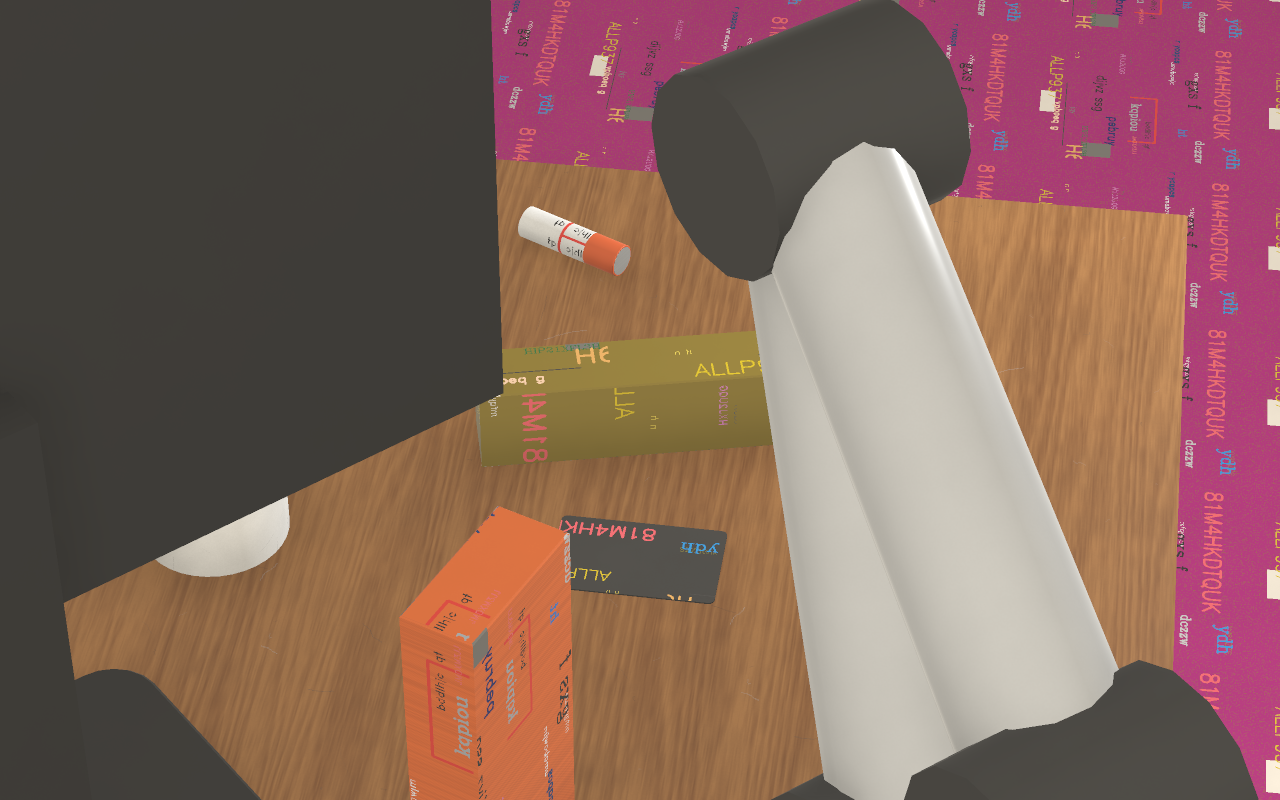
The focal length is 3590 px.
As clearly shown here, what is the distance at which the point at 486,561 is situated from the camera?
1564mm

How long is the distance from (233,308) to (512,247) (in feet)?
1.589

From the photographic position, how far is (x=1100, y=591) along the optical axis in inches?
71.12

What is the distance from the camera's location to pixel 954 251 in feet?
6.621

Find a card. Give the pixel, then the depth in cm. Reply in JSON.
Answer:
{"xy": [644, 559], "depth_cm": 182.3}

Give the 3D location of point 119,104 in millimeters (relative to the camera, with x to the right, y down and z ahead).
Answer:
(-210, -119, 1448)

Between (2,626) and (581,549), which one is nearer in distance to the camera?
(2,626)

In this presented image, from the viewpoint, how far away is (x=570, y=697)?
1643mm

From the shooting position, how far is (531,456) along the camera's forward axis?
73.89 inches

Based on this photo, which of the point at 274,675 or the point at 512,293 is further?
the point at 512,293

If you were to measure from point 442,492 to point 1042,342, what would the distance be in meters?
0.345

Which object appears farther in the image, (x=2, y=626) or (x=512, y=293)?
(x=512, y=293)

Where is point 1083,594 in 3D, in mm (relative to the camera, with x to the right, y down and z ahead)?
(154, 68, 1247)

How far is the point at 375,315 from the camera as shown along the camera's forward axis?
63.31 inches

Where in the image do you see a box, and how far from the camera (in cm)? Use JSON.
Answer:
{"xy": [626, 399], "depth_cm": 185.9}

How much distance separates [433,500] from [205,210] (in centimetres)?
38.1

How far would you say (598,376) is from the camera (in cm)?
185.9

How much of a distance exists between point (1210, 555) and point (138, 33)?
5.762ft

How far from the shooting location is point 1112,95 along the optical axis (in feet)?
11.603
